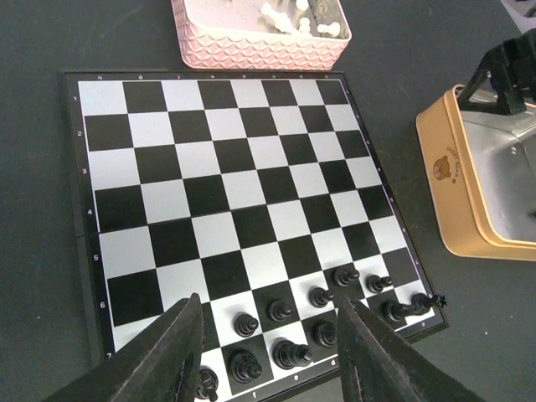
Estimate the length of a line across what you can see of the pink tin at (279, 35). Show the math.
Real span ≈ 17.7 cm
Endpoints: (177, 35), (351, 35)
Span in the image = 351 - 177 = 174 px
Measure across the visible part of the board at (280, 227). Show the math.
Real span ≈ 27.4 cm
Endpoints: (78, 243), (401, 218)
Span in the image = sqrt((401 - 78)^2 + (243 - 218)^2) = 324 px
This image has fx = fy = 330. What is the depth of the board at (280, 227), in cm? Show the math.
Distance from the camera = focal length * real span / span in the image = 330 * 27.4 / 324 = 27.9 cm
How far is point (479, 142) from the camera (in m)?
0.42
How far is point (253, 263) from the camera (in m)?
0.25
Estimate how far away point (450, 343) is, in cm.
30.3
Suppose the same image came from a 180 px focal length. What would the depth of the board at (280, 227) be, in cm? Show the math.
Distance from the camera = focal length * real span / span in the image = 180 * 27.4 / 324 = 15.2 cm
